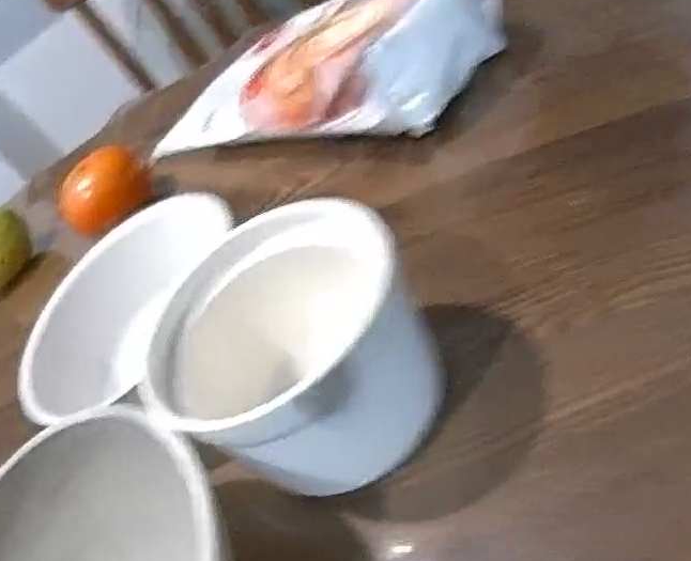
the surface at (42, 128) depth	57 inches
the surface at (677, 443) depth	7 inches
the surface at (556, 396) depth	8 inches
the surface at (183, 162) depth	18 inches
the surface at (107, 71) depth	54 inches
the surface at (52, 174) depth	24 inches
